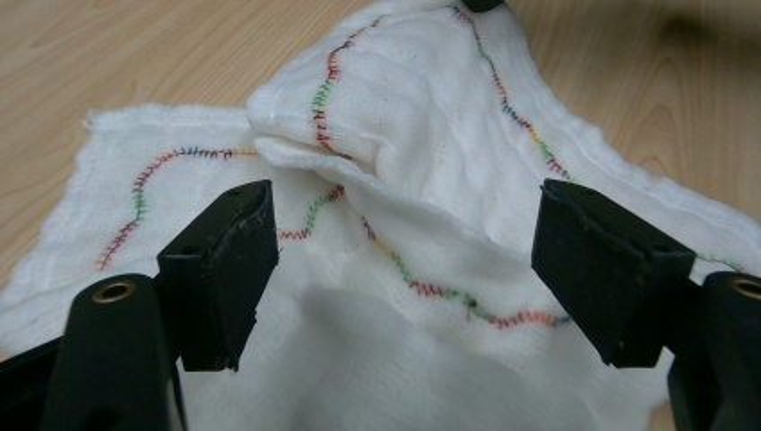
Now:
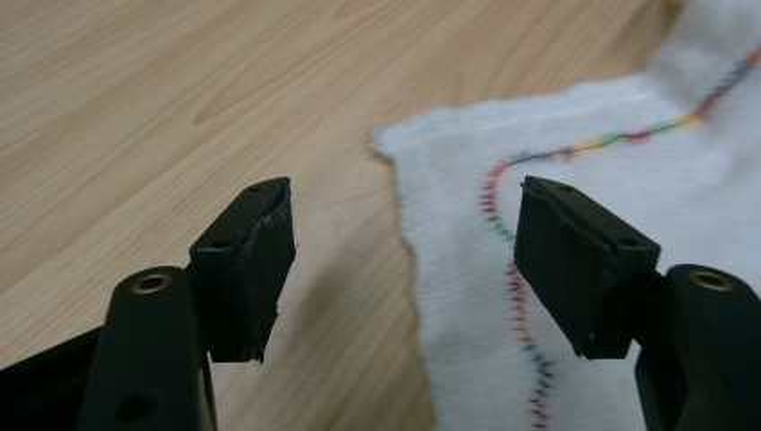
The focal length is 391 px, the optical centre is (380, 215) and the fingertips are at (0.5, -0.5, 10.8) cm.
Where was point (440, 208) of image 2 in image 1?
[103, 176]
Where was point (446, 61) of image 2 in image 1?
[128, 73]
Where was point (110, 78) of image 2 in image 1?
out of view
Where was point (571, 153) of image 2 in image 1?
[233, 154]
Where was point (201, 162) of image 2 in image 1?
out of view
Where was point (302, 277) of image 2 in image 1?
out of view
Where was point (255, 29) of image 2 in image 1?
out of view
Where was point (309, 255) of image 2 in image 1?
out of view
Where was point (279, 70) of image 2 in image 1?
out of view
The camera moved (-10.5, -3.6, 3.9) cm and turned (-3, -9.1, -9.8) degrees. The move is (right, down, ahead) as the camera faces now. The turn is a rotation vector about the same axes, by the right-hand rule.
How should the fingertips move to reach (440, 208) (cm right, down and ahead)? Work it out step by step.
Same point in image 1: (103, 176)
Lens distortion: small
Without the rotation = (103, 176) rotated by (3, 9.1, 9.8) degrees = (196, 122)
Parallax in x = 196 − 440 = -244 px
Pixels from centre = 196 − 380 = -184 px
Depth = (focal length × move right − pixels from centre × move ahead) / parallax = (391 × (-10.5) − (-184) × 3.9) / (-244) = (-4105.5 − (-717.6)) / (-244) = -3387.9 / (-244) = 13.9 cm
Right of the camera = (x − centre x) × depth / focal length = (440 − 380) × 13.9 / 391 = 2.1 cm
Down from the camera = (y − centre y) × depth / focal length = (208 − 215) × 13.9 / 391 = -0.2 cm
From the fingertips = (right, down, depth) − fingertips = (2.1, -0.2, 13.9) − (0.5, -0.5, 10.8) = (1.6, 0.3, 3.1) cm
Between the fingers? no
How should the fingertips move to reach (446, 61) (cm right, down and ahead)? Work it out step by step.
Same point in image 1: (128, 73)
Lens distortion: small
Without the rotation = (128, 73) rotated by (3, 9.1, 9.8) degrees = (231, 28)
Parallax in x = 231 − 446 = -215 px
Pixels from centre = 231 − 380 = -149 px
Depth = (focal length × move right − pixels from centre × move ahead) / parallax = (391 × (-10.5) − (-149) × 3.9) / (-215) = (-4105.5 − (-581.1)) / (-215) = -3524.4 / (-215) = 16.4 cm
Right of the camera = (x − centre x) × depth / focal length = (446 − 380) × 16.4 / 391 = 2.8 cm
Down from the camera = (y − centre y) × depth / focal length = (61 − 215) × 16.4 / 391 = -6.5 cm
From the fingertips = (right, down, depth) − fingertips = (2.8, -6.5, 16.4) − (0.5, -0.5, 10.8) = (2.3, -6.0, 5.6) cm
Between the fingers? no
